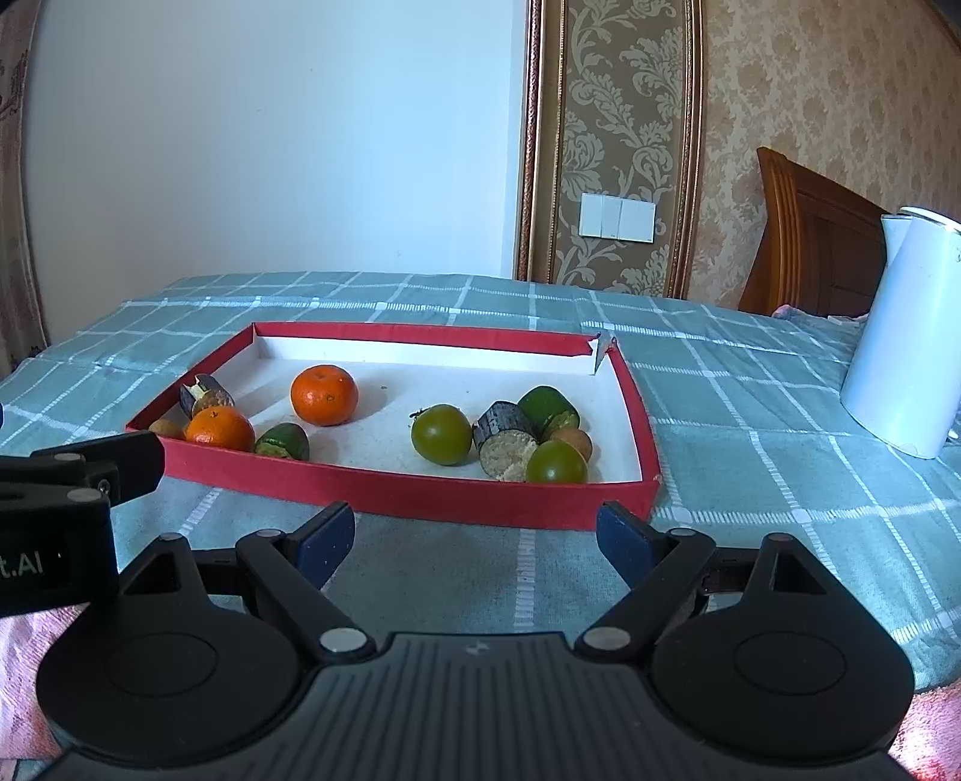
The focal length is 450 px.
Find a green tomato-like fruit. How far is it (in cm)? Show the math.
Position in the image: (442, 435)
Opposite edges: (411, 435), (472, 435)
Size in the image = 472 - 411 = 61 px
Real size ≈ 3.5 cm
Depth = focal length × real size / size in the image = 450 × 3.5 / 61 = 25.8 cm
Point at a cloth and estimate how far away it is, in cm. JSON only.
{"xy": [762, 451], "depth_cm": 28.4}
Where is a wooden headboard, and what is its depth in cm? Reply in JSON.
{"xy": [818, 261], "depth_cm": 87.3}
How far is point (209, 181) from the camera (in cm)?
73.3
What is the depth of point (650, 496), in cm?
20.2
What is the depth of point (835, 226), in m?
0.869
